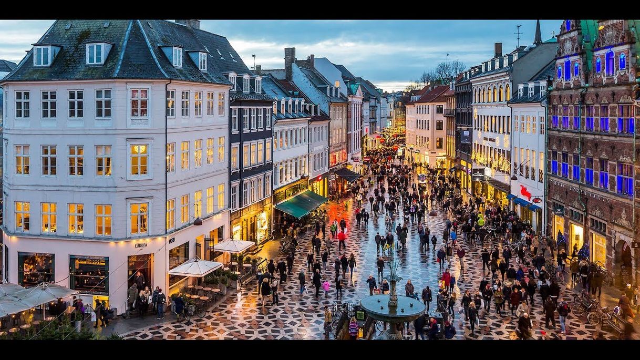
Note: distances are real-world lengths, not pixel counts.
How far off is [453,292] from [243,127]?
18230 millimetres

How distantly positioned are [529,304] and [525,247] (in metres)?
9.75

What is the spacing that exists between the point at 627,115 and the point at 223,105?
21.7 m

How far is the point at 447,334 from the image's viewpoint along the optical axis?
20125 millimetres

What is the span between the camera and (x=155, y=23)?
30.9 metres

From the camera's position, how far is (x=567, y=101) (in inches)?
1415

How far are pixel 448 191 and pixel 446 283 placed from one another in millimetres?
36928

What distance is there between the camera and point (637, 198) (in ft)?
86.9

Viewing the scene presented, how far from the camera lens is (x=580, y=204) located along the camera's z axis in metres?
33.3

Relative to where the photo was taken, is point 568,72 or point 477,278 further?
point 568,72

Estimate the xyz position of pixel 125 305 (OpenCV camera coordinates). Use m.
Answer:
(-8.54, 5.52, 25.06)

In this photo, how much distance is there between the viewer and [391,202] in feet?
155

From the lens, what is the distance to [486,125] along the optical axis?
5631cm

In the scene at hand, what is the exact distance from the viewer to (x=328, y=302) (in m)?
26.1

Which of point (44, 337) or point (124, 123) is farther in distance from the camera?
point (124, 123)

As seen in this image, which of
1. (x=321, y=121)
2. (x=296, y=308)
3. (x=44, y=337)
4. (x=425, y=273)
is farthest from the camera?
(x=321, y=121)

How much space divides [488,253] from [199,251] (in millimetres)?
15948

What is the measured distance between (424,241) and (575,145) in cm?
1084

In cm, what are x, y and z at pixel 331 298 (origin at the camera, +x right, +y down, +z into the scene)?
(53, 555, 2677)

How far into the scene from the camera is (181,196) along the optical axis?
28438mm

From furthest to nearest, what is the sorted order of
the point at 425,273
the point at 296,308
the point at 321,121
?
1. the point at 321,121
2. the point at 425,273
3. the point at 296,308

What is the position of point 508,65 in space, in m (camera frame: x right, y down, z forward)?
(17.08, -10.36, 51.56)

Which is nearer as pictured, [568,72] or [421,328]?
[421,328]
